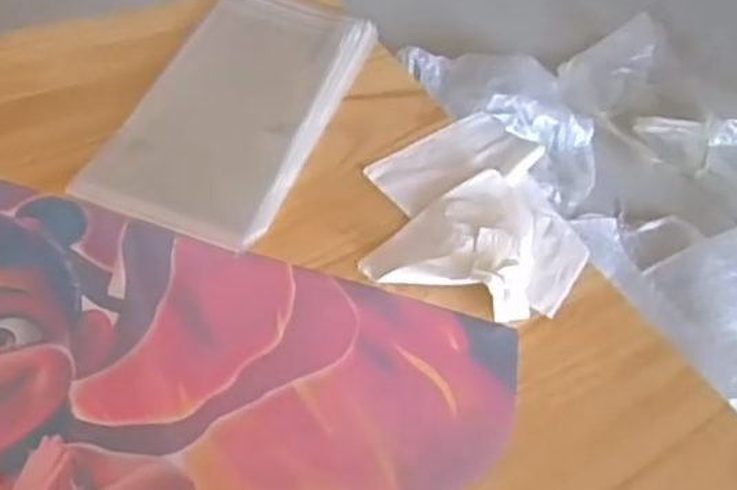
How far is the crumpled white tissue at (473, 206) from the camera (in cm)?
64.5
